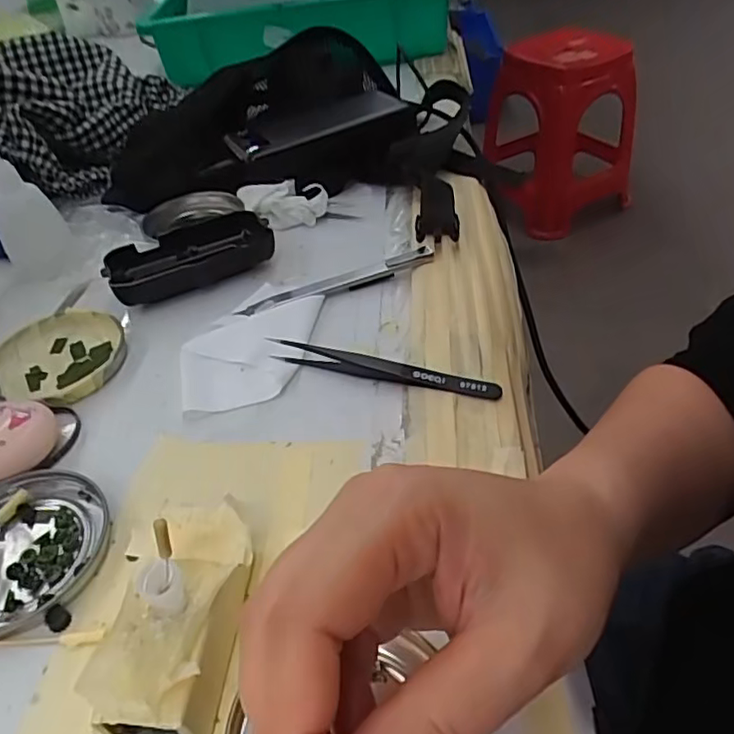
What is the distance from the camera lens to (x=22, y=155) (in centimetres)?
48.0

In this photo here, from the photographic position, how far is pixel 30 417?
30.5 cm

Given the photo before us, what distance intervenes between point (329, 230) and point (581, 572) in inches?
13.79

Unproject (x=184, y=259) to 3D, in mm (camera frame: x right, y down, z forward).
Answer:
(-129, -76, 429)

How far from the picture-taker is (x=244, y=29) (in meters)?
0.688

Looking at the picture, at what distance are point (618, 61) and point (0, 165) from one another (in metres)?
1.832

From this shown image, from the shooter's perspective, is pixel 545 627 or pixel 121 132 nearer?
pixel 545 627

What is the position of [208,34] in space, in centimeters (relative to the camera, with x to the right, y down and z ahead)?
(-18.4, -38.5, 70.2)

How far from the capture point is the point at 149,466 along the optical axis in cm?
30.0

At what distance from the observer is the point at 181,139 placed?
507mm

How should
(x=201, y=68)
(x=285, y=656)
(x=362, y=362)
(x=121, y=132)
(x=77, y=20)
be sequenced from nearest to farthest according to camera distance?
(x=285, y=656), (x=362, y=362), (x=121, y=132), (x=201, y=68), (x=77, y=20)

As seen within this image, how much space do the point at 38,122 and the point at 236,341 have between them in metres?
0.294

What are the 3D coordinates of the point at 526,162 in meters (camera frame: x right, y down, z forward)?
(0.592, -0.760, 2.250)

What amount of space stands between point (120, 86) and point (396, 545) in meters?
0.589

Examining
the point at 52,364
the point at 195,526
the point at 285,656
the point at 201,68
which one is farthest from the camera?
the point at 201,68

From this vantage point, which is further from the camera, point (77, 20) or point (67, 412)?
point (77, 20)

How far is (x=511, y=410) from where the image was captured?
0.308 metres

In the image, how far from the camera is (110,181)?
20.38 inches

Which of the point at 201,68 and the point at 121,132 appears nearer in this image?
the point at 121,132

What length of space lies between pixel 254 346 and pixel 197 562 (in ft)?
0.517

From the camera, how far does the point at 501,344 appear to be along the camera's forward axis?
1.138 feet

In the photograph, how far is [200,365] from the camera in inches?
13.77

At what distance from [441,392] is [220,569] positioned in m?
0.148
